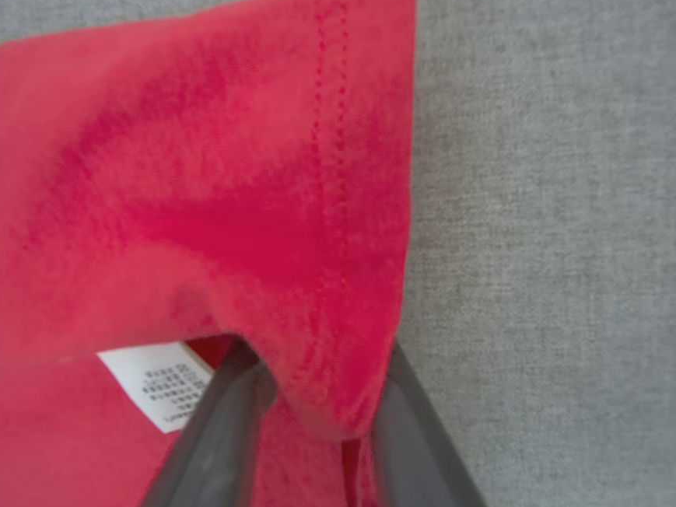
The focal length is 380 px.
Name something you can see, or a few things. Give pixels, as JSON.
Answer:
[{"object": "small white care label", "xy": [160, 381]}]

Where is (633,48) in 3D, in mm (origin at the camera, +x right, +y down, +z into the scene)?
(64, -44, 82)

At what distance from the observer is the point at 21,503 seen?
10.4 cm

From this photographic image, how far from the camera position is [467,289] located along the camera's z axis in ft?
0.29

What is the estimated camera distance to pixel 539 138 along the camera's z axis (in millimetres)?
85

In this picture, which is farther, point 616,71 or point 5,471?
point 5,471

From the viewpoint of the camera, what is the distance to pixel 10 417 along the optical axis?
0.10 meters

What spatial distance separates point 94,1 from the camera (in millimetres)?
95

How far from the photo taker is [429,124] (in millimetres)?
87

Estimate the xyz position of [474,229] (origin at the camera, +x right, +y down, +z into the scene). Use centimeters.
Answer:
(3.1, -0.6, 8.8)

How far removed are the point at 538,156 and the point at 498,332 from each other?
0.04 meters

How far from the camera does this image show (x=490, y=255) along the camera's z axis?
0.09 metres

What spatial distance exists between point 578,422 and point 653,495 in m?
0.03

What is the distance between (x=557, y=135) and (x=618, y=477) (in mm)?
83

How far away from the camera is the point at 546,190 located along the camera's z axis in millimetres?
86

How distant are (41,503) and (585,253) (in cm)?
15.8
